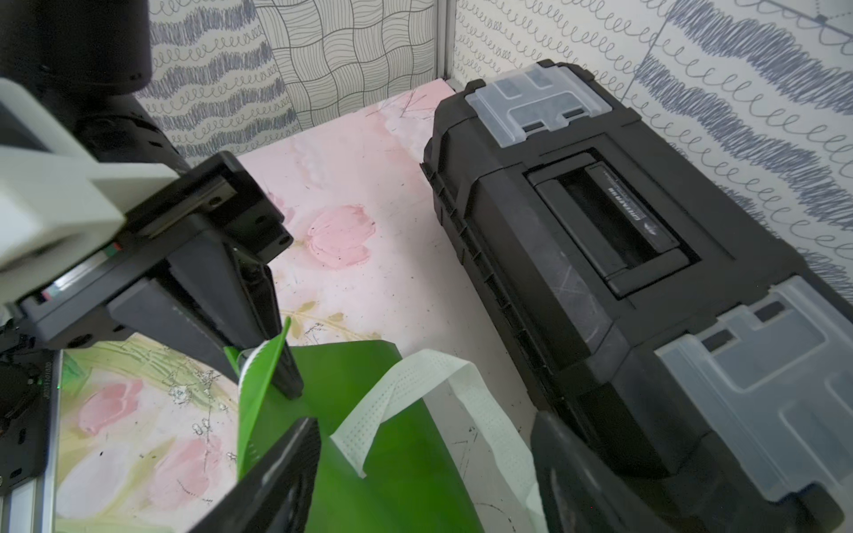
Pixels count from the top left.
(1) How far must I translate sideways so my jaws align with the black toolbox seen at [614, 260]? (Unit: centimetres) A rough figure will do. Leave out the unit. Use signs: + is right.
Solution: +14
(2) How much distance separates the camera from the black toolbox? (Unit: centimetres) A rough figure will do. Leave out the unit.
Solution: 22
